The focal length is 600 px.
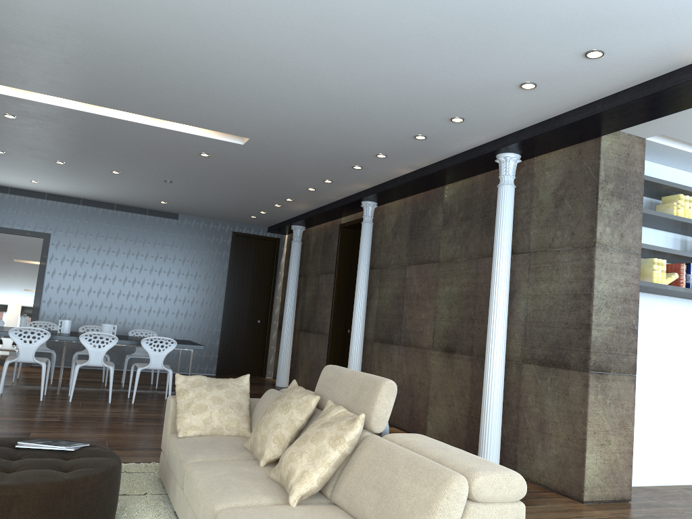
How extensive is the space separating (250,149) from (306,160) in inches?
25.5

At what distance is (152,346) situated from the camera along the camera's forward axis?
741 centimetres

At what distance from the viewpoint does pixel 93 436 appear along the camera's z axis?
533 centimetres

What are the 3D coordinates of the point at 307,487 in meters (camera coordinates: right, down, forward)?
(-0.17, 1.00, 2.62)

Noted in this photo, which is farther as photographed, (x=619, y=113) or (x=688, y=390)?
(x=688, y=390)

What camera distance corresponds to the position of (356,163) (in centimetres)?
672

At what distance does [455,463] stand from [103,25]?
11.5ft

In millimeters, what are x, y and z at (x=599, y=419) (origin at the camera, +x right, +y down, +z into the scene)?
(1983, 1253, 4697)

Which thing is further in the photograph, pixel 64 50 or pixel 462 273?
pixel 462 273

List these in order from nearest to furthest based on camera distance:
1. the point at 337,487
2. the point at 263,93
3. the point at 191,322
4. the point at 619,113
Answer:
1. the point at 337,487
2. the point at 619,113
3. the point at 263,93
4. the point at 191,322

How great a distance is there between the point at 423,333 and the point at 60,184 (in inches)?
254

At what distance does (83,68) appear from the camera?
15.5 feet

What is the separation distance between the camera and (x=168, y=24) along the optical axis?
3.86 meters

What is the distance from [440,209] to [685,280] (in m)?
2.68

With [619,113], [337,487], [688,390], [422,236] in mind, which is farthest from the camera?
[422,236]

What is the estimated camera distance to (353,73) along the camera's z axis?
4.35 metres

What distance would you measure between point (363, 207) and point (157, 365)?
11.2 feet

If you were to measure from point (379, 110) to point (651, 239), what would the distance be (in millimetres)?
2861

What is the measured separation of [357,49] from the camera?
3962 mm

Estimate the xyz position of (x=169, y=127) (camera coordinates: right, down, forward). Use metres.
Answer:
(-1.80, -1.35, 6.11)

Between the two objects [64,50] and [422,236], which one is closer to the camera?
[64,50]

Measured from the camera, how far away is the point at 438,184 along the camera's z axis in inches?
273

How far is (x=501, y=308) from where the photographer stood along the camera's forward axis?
5.38m
